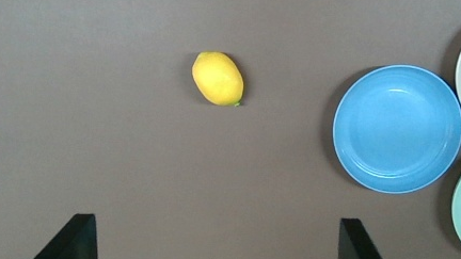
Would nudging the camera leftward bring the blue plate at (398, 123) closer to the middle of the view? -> no
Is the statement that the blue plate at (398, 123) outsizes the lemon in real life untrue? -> no
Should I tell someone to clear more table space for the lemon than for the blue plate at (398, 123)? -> no
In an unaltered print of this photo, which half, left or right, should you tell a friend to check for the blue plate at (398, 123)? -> right
